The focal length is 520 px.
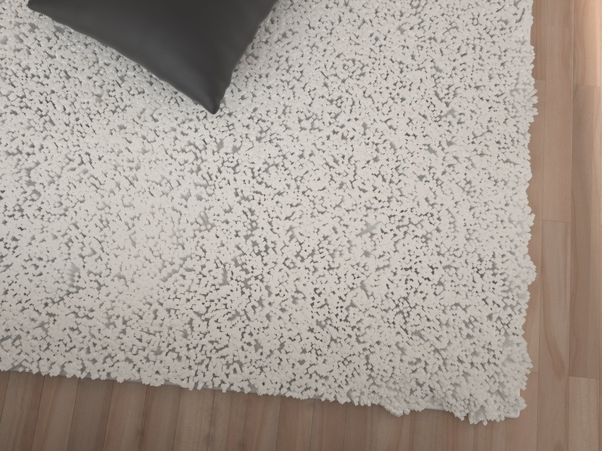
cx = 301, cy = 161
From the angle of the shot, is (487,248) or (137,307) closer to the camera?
(137,307)

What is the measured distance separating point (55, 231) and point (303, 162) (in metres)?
0.67

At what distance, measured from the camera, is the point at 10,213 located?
1.33m

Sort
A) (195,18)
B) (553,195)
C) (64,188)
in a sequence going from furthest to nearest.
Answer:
(553,195) → (64,188) → (195,18)

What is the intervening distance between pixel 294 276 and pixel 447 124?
0.60m

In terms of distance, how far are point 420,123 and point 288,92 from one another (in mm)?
378

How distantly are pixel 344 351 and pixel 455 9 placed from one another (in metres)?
1.01

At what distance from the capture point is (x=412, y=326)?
1.36 metres

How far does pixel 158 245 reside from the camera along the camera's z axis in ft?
4.42

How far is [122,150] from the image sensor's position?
4.53 feet

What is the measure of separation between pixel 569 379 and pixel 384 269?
0.59 metres

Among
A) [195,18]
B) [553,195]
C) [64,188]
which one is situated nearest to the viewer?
[195,18]

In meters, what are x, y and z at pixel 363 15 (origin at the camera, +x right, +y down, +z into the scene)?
(0.18, -0.42, 1.49)

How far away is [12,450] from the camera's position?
127cm

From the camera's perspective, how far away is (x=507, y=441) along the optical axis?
136 centimetres

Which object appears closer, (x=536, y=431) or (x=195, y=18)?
(x=195, y=18)

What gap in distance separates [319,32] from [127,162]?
643mm

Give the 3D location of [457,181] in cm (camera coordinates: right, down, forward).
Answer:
(43, 6, 144)

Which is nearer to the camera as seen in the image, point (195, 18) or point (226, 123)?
point (195, 18)

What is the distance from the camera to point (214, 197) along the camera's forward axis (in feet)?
4.52

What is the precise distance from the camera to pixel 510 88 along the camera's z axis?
1490 mm

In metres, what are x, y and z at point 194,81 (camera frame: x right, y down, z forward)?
(-0.27, -0.20, 1.29)

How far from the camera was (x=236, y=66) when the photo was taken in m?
1.44
